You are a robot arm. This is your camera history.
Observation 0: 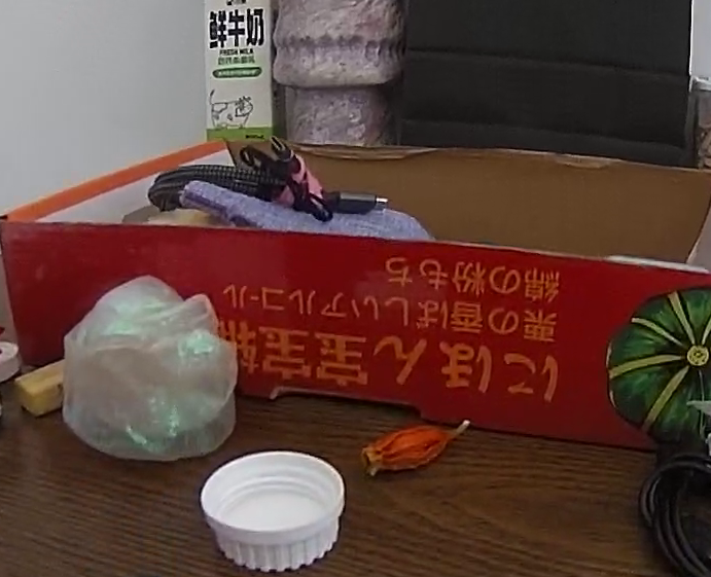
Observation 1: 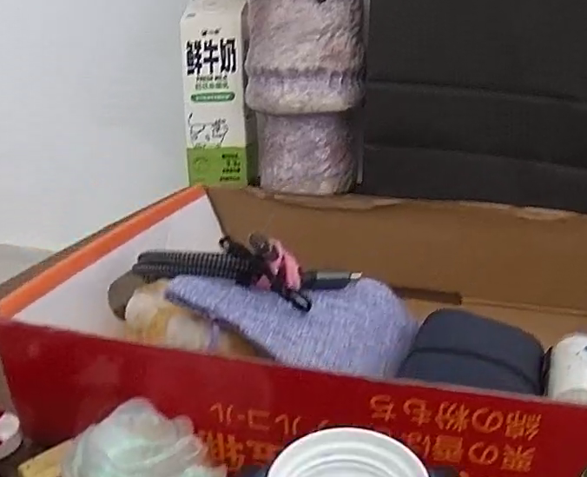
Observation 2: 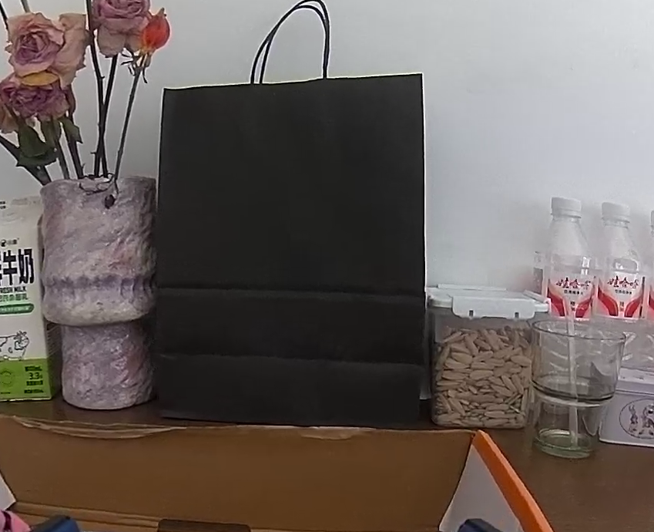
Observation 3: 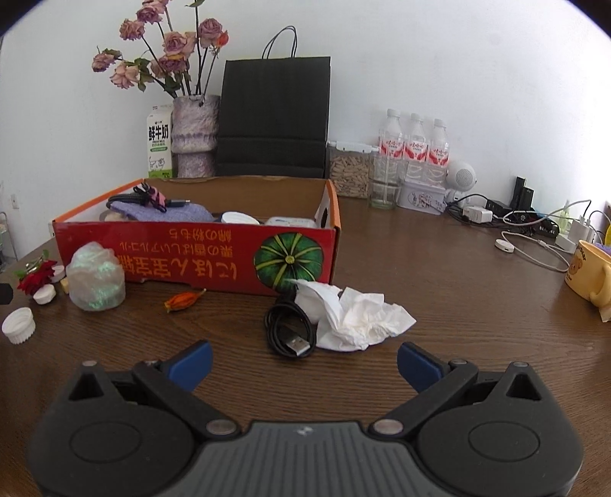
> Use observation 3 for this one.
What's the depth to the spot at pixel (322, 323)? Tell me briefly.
Maybe 217 millimeters.
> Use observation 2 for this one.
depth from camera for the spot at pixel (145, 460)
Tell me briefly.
320 millimeters.
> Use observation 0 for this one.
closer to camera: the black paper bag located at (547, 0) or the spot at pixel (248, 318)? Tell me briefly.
That's the spot at pixel (248, 318).
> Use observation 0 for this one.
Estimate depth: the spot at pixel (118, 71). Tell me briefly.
That's 943 millimeters.
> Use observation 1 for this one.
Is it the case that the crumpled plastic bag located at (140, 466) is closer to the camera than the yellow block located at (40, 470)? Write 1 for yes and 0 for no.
1
